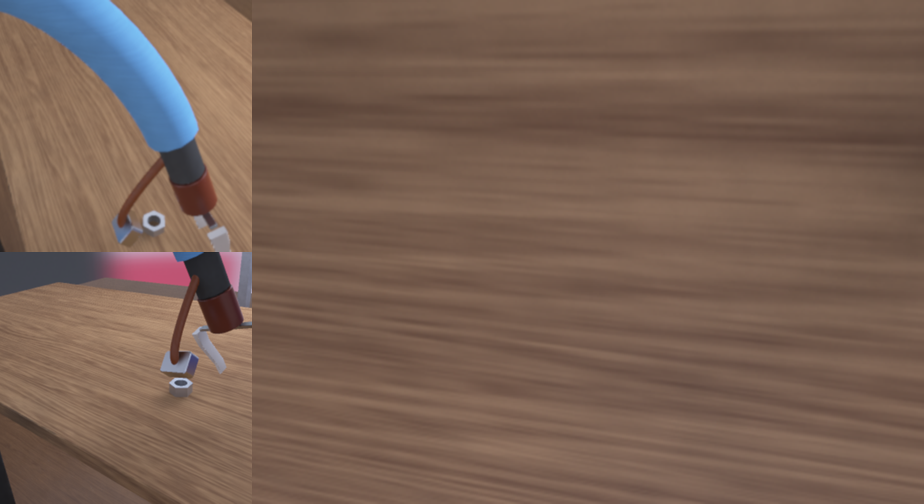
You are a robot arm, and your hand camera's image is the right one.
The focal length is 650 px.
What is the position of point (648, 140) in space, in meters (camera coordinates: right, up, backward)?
(0.010, 0.017, -0.104)

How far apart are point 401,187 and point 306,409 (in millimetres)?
120

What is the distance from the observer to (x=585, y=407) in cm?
16.3

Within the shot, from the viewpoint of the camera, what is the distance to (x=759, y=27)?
0.286ft

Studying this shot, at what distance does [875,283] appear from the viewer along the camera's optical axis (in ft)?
0.354

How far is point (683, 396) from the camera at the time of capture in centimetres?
14.7

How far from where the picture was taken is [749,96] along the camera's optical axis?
0.094 metres

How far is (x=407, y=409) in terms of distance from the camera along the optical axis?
194 mm

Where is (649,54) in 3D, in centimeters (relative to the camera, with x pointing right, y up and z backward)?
(0.9, 2.8, -9.5)

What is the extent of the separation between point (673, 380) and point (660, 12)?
3.23 inches

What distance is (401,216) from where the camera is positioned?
13.6 cm

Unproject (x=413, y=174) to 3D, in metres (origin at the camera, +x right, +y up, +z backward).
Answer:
(-0.032, 0.014, -0.126)

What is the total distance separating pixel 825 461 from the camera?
14.7cm

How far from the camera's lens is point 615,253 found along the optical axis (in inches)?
4.85
